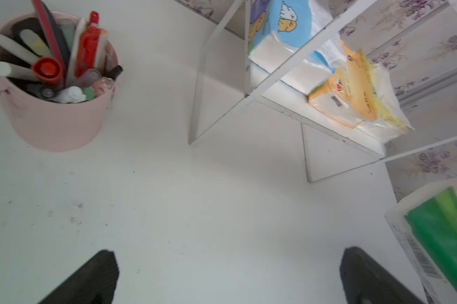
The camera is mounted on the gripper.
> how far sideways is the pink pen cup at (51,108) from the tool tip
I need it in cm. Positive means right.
-14.8
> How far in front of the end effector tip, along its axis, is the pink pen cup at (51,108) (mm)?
118
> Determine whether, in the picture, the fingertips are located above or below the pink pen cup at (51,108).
below
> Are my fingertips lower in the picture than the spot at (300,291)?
no
